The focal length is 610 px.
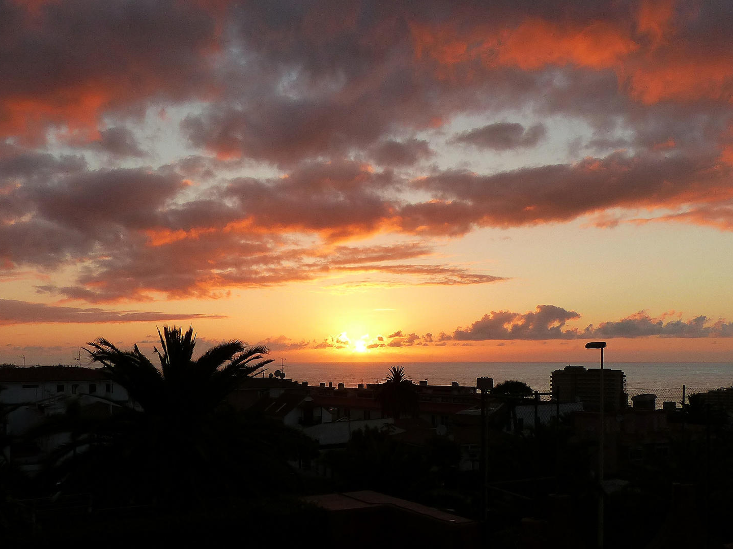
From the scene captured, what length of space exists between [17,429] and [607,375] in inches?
2032

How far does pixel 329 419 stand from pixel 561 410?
2523 cm

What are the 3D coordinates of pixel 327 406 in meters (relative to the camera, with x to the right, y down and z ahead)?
(-4.93, 16.69, 77.05)

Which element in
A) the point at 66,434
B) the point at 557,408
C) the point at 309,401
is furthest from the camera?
the point at 309,401

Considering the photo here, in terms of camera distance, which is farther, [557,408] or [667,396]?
[667,396]

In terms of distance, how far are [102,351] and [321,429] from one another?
40.7 metres

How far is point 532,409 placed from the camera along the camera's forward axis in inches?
1949

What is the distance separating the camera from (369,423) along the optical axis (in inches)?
2239

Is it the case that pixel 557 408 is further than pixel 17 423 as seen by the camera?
No

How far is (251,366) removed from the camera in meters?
16.0

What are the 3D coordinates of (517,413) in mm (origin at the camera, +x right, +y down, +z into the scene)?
(12708, 11699, 51447)

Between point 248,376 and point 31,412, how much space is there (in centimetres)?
4227

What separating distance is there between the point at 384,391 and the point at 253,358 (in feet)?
180

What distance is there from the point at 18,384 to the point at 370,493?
60.5 m

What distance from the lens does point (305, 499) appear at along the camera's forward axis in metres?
11.9

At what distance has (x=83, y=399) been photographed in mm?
55316

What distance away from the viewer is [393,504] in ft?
39.5

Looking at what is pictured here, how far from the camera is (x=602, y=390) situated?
15974 millimetres

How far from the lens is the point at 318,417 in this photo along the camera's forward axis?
214ft

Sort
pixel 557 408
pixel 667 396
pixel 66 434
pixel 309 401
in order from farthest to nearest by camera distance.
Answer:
pixel 309 401 → pixel 66 434 → pixel 667 396 → pixel 557 408

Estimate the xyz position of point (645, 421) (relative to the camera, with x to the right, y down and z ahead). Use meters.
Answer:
(21.76, 11.52, 47.71)

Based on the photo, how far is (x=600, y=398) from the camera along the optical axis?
50.7 feet

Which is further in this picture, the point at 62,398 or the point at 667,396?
the point at 62,398
